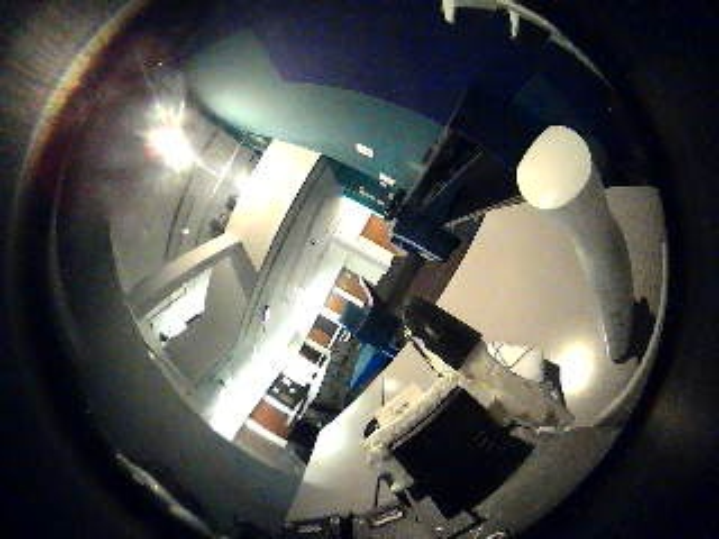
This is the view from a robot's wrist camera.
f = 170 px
Input: hey which is further back, point (317, 331) or point (239, 304)
Output: Point (317, 331)
Input: Range to point (356, 297)? I need it in centimetres.
Output: 596cm
Input: How far away does point (486, 302) sit from the point where this was shot? I need it in centimetres.
Output: 38cm
Input: How far away does point (315, 167) sit from the point where this was shot? I need it in centimetres.
Output: 365cm
Input: Kindly provide the distance between point (317, 331) and point (349, 284). I need it in centimetres.
Output: 211cm
Input: Let me know whether point (299, 261) is farther from the camera than 210cm. Answer yes or no.
Output: Yes
Input: Camera-to-point (349, 284) range? I need it in centimetres.
Output: 602cm
